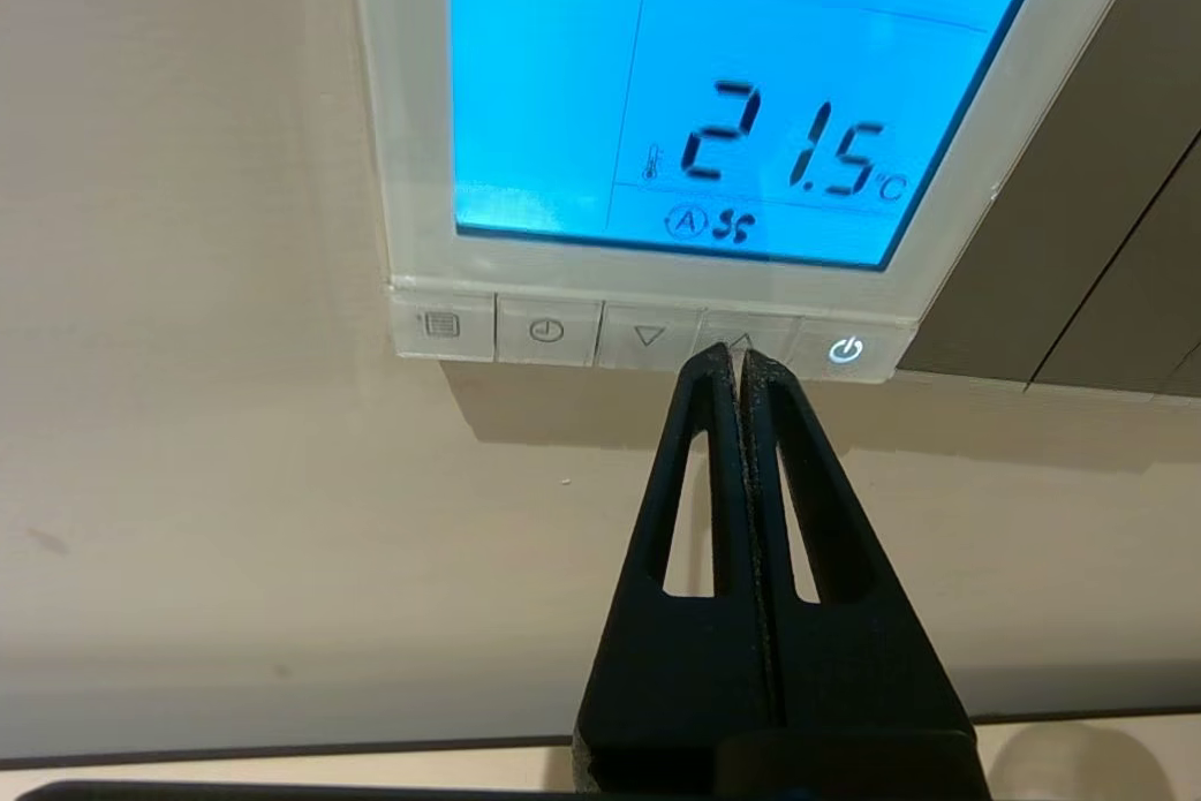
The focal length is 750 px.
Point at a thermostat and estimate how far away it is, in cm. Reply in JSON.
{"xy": [697, 151], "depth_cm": 10.0}
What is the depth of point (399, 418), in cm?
15.9
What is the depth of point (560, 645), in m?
0.251
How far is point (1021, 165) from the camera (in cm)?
10.9
